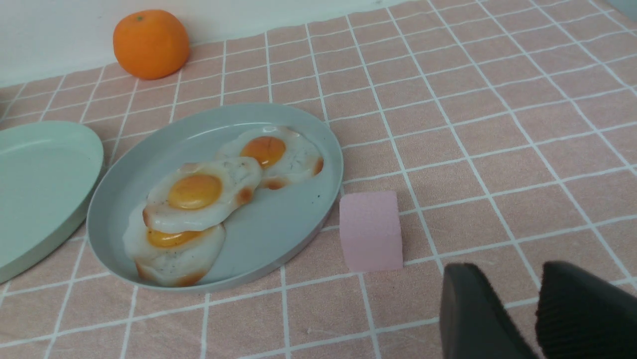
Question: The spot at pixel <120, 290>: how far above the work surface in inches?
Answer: Its height is 0.0 inches.

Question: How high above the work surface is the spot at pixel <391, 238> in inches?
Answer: Its height is 1.2 inches.

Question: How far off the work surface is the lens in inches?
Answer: The camera is at 9.1 inches.

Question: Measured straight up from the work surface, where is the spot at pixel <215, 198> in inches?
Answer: Its height is 0.7 inches.

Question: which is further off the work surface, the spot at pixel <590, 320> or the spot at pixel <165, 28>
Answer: The spot at pixel <590, 320> is higher.

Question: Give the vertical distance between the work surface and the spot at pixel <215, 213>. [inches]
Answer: Its height is 0.7 inches.

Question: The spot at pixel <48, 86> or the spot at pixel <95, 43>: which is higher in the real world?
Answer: It's the spot at pixel <95, 43>.

